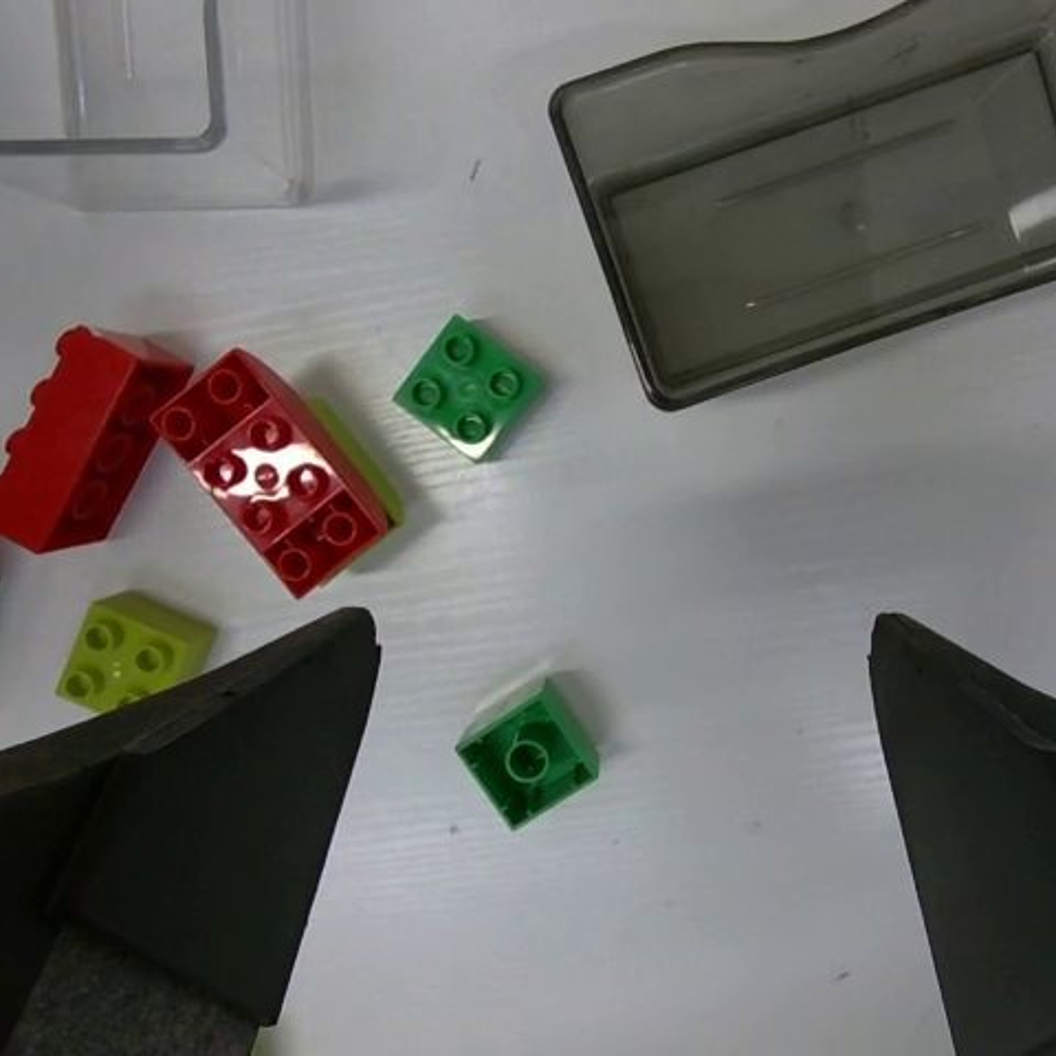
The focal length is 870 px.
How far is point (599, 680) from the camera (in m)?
0.280
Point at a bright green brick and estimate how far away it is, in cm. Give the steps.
Location: (529, 757)
Opposite edges: (482, 787), (580, 723)
Apparent size = √((580 - 482)² + (787 - 723)²) = 117 px
Physical size ≈ 3.5 cm
Depth = focal length × physical size / apparent size = 870 × 3.5 / 117 = 26.0 cm
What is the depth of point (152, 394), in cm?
25.2
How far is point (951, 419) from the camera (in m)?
0.274
